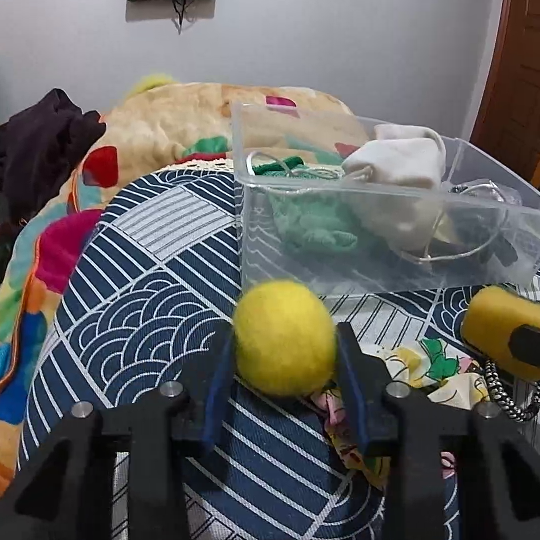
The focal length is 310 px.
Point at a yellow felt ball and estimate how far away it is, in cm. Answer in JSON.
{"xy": [284, 327], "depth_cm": 10.6}
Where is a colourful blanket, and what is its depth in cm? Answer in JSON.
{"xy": [173, 121], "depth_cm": 59.5}
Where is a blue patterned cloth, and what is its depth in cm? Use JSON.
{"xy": [275, 507], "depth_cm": 8.5}
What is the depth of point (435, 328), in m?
0.167
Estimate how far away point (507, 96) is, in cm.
148.8
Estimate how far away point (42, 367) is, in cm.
11.1
